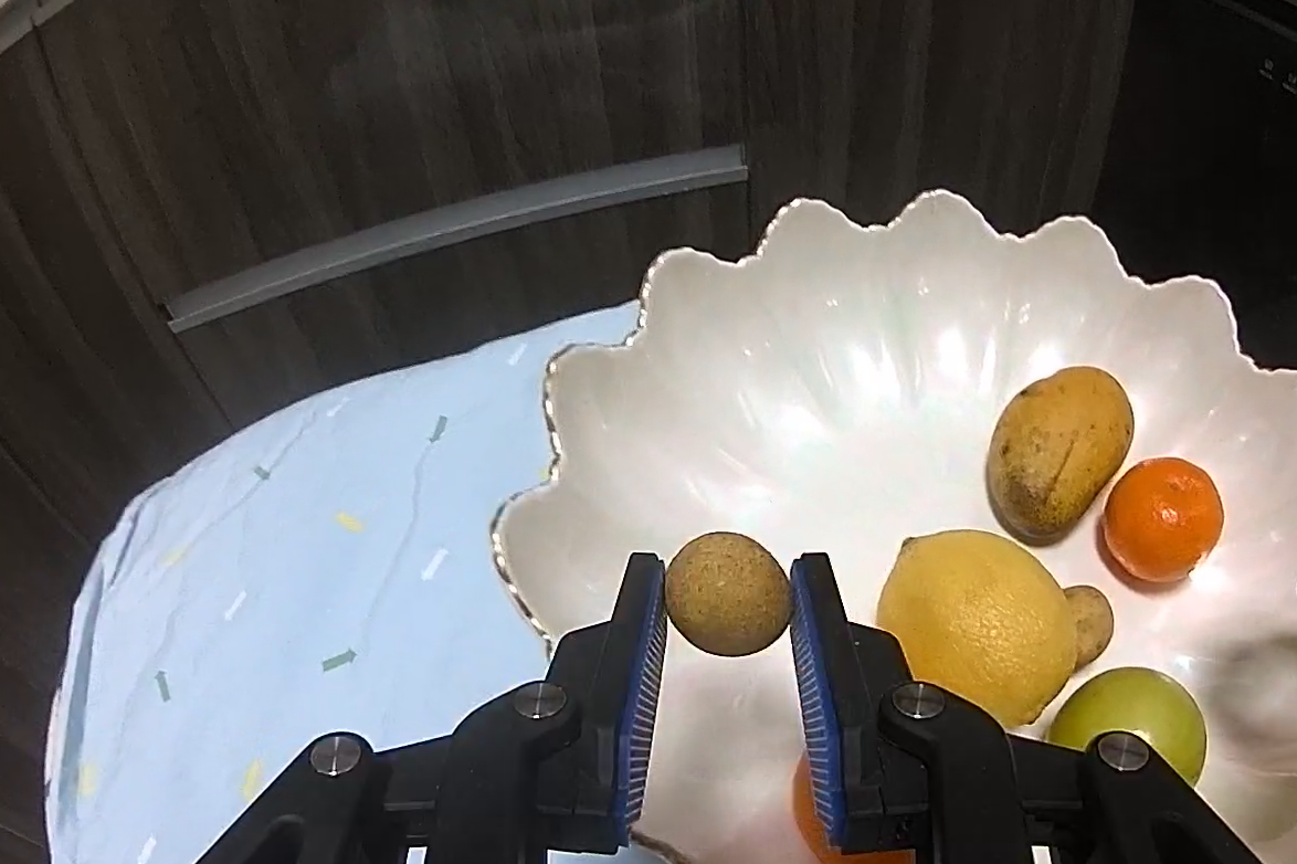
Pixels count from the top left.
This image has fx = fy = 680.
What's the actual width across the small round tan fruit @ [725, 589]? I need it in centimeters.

approx. 2.0 cm

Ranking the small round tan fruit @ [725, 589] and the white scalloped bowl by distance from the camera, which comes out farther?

the white scalloped bowl

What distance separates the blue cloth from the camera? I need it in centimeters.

approx. 23.0 cm

